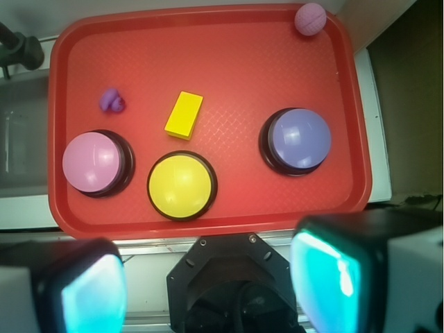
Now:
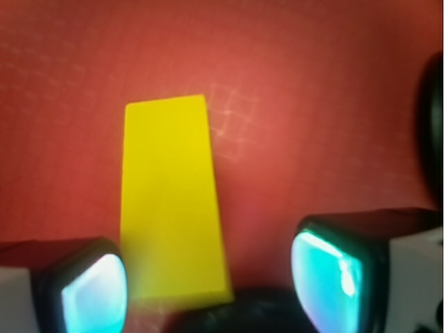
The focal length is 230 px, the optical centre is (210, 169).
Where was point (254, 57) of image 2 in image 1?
[221, 94]
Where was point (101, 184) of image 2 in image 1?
[164, 110]
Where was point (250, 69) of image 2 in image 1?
[219, 97]
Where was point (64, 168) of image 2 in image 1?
[155, 101]
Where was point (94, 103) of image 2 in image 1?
[172, 87]
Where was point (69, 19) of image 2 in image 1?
[174, 60]
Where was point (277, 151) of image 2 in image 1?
[216, 121]
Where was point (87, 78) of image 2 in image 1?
[173, 80]
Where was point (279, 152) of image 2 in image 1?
[217, 122]
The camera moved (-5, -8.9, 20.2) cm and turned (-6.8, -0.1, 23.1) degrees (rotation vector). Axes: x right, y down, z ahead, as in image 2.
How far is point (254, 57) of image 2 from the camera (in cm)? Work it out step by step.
Match in image 1: (221, 94)
Lens distortion: small
Without the rotation = (221, 94) rotated by (6.8, 0.1, -23.1) degrees = (185, 65)
Shift in x = 185 − 254 = -69 px
Pixels from centre = 185 − 210 = -25 px
Depth = (focal length × move right − pixels from centre × move ahead) / shift = (230 × (-5) − (-25) × 20.2) / (-69) = (-1150 − (-505)) / (-69) = -645 / (-69) = 9.3 cm
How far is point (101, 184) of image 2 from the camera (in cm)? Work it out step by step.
Match in image 1: (164, 110)
Lens distortion: small
Without the rotation = (164, 110) rotated by (6.8, 0.1, -23.1) degrees = (137, 105)
Shift in y = 105 − 184 = -79 px
Pixels from centre = 105 − 169 = -64 px
Depth = (focal length × move down − pixels from centre × move ahead) / shift = (230 × (-8.9) − (-64) × 20.2) / (-79) = (-2047 − (-1292.8)) / (-79) = -754.2 / (-79) = 9.5 cm
